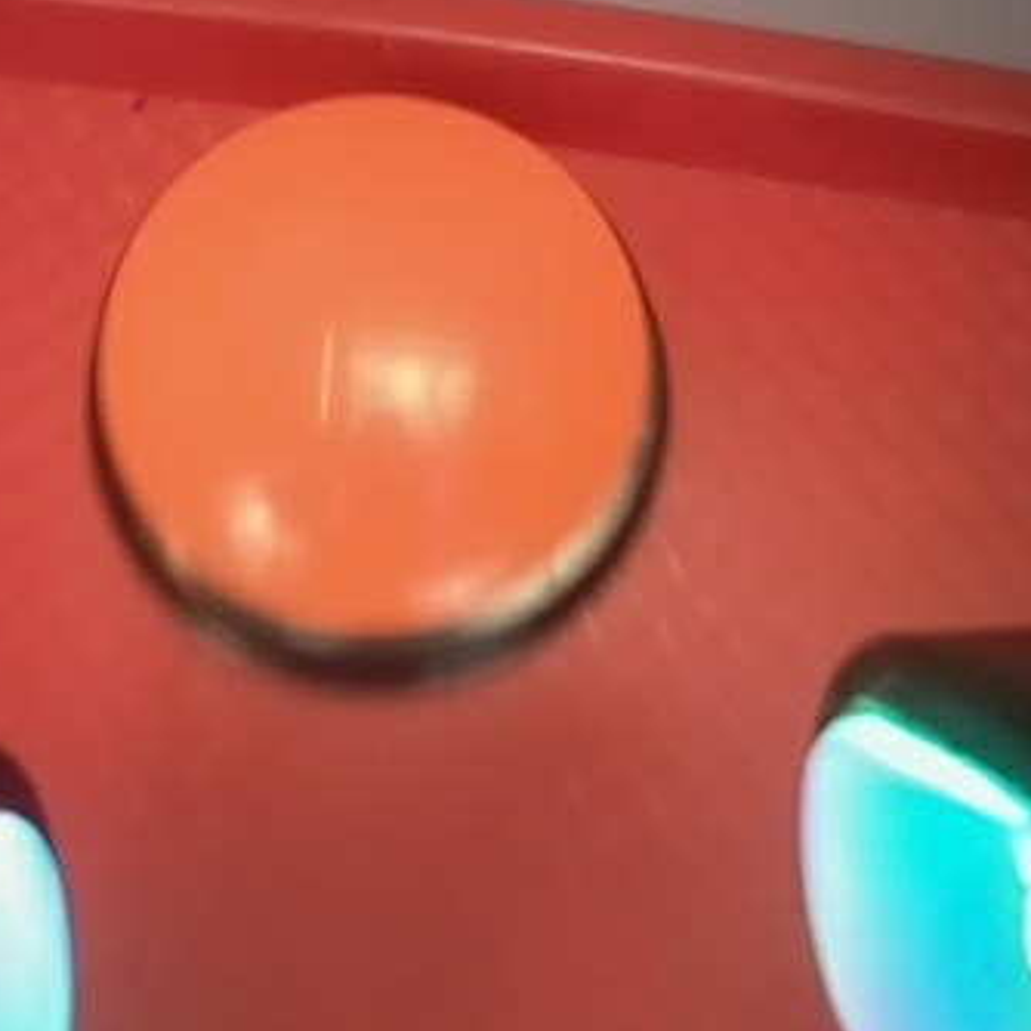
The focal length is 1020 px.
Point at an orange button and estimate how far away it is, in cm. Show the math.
Location: (371, 371)
Edges: (94, 376), (659, 376)
Size in pixels = 659 − 94 = 565 px
Actual size ≈ 7.2 cm
Depth = focal length × actual size / size in pixels = 1020 × 7.2 / 565 = 13.0 cm
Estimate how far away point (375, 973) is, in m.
0.145
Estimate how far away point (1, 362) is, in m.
0.162
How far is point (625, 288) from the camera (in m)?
0.133
